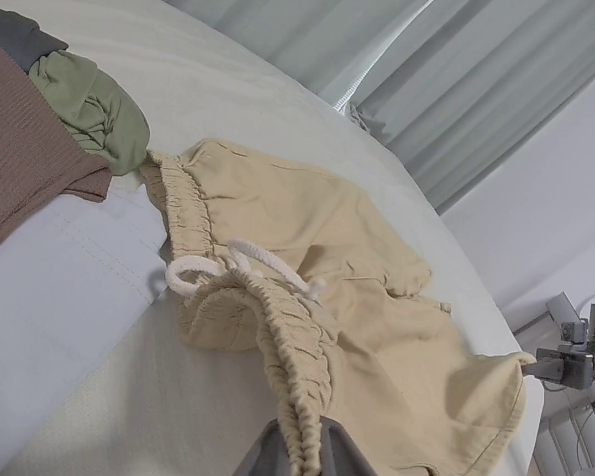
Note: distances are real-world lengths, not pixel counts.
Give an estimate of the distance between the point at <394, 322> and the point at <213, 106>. roughly 377 millimetres
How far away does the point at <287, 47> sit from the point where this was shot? Close to 1078 millimetres.
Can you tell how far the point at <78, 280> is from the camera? Somewhere near 116 millimetres.
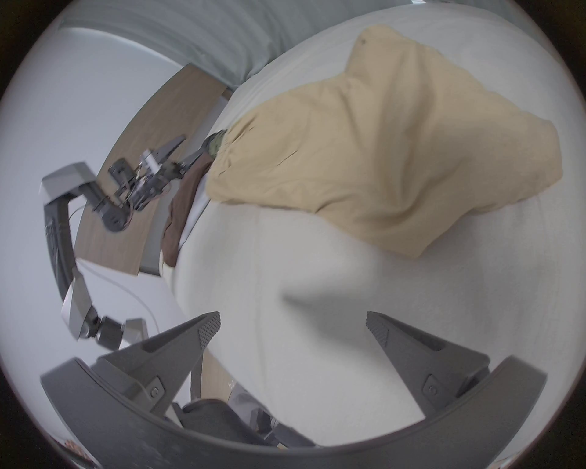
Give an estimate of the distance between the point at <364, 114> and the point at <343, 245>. roughly 152 millimetres
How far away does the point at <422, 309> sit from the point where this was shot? Close to 78 millimetres.
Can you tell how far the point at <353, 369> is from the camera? Somewhere near 90 millimetres.
